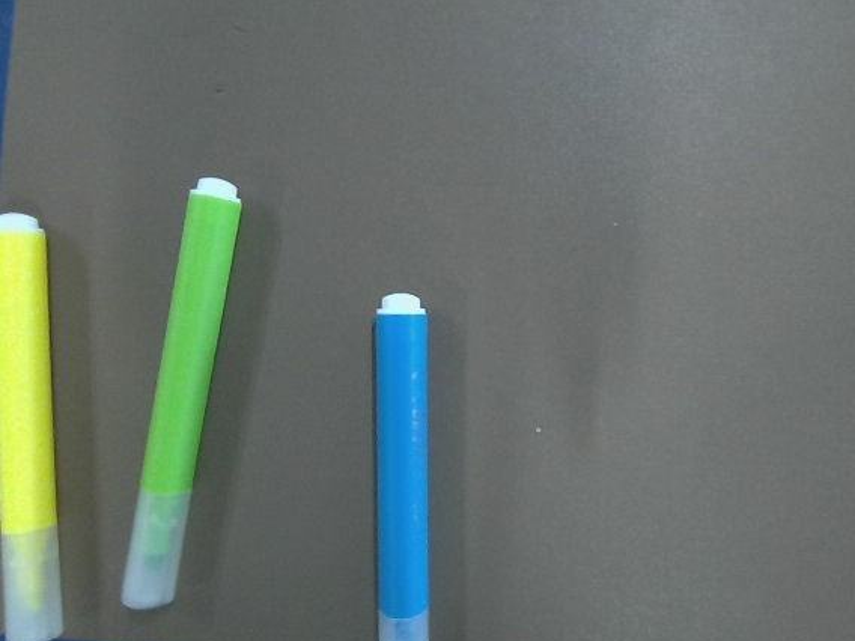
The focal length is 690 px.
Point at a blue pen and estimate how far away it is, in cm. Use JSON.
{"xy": [402, 319], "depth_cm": 21.2}
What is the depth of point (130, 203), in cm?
22.5
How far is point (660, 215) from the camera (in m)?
0.225
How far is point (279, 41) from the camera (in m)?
0.226
